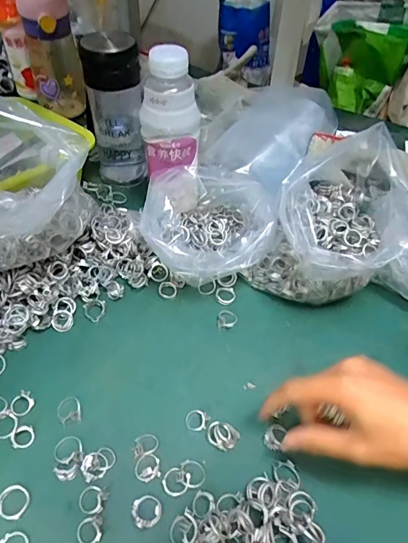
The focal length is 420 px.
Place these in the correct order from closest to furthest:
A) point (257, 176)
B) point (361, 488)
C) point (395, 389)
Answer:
point (395, 389)
point (361, 488)
point (257, 176)

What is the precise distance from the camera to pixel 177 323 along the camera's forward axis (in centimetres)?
44.1

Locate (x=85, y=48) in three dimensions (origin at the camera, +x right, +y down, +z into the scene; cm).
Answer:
(-13.1, -24.6, 46.3)

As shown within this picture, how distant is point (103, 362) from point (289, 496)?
0.201 meters

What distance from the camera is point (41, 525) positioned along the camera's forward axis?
12.19 inches

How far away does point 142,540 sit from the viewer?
0.305 metres

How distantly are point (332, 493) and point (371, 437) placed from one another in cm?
9.0

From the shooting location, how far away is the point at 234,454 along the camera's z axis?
0.346m

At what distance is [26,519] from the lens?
0.312 m

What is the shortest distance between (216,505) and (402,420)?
0.499 feet

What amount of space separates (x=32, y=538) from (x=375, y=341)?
0.348 meters

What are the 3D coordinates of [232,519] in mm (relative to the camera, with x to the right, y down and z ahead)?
(21, 185, 313)

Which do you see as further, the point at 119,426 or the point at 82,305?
the point at 82,305

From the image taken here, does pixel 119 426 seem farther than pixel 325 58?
No

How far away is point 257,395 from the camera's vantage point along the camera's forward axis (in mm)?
383

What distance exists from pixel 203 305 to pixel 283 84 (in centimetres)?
41.7

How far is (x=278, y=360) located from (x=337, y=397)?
0.123 metres

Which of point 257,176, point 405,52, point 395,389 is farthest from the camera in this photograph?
point 405,52

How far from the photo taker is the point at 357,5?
1.468 metres

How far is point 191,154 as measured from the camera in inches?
19.22

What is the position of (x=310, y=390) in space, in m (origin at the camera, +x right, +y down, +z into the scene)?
(0.075, 0.083, 0.294)

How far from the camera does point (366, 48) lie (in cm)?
143.4

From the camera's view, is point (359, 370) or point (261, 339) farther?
point (261, 339)
